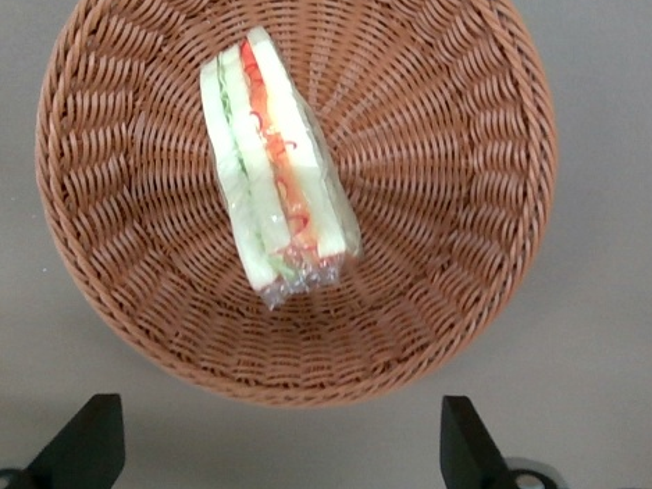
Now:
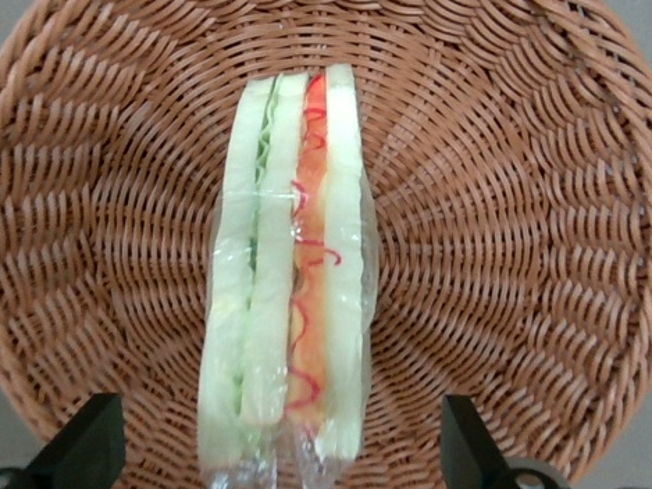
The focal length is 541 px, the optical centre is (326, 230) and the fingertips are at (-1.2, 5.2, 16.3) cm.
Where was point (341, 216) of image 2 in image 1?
[287, 119]
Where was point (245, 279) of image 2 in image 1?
[241, 179]
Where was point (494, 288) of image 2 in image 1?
[434, 185]
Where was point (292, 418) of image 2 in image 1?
[298, 240]
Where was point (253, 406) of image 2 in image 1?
[271, 242]
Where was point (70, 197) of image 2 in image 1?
[117, 199]
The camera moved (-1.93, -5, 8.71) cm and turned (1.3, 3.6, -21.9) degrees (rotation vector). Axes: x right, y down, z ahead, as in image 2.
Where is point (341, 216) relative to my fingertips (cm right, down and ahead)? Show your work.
Same point in image 1: (287, 119)
Lens distortion: small
With the camera's turn undone = (287, 119) rotated by (-1.3, -3.6, 21.9) degrees = (296, 118)
Disparity in y = 118 − 216 = -98 px
Pixels from centre = 118 − 230 = -112 px
Depth = (focal length × move down − pixels from centre × move ahead) / disparity = (541 × (-5) − (-112) × 8.71) / (-98) = (-2705 − (-975.52)) / (-98) = -1729.48 / (-98) = 17.6 cm
Right of the camera = (x − centre x) × depth / focal length = (341 − 326) × 17.6 / 541 = 0.5 cm
Down from the camera = (y − centre y) × depth / focal length = (216 − 230) × 17.6 / 541 = -0.5 cm
From the fingertips = (right, down, depth) − fingertips = (0.5, -0.5, 17.6) − (-1.2, 5.2, 16.3) = (1.7, -5.7, 1.3) cm
Between the fingers? no
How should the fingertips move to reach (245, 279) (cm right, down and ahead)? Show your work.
Same point in image 1: (241, 179)
Lens distortion: small
With the camera's turn undone = (241, 179) rotated by (-1.3, -3.6, 21.9) degrees = (230, 156)
Disparity in y = 156 − 279 = -123 px
Pixels from centre = 156 − 230 = -74 px
Depth = (focal length × move down − pixels from centre × move ahead) / disparity = (541 × (-5) − (-74) × 8.71) / (-123) = (-2705 − (-644.54)) / (-123) = -2060.46 / (-123) = 16.8 cm
Right of the camera = (x − centre x) × depth / focal length = (245 − 326) × 16.8 / 541 = -2.5 cm
Down from the camera = (y − centre y) × depth / focal length = (279 − 230) × 16.8 / 541 = 1.5 cm
From the fingertips = (right, down, depth) − fingertips = (-2.5, 1.5, 16.8) − (-1.2, 5.2, 16.3) = (-1.3, -3.7, 0.5) cm
Between the fingers? no
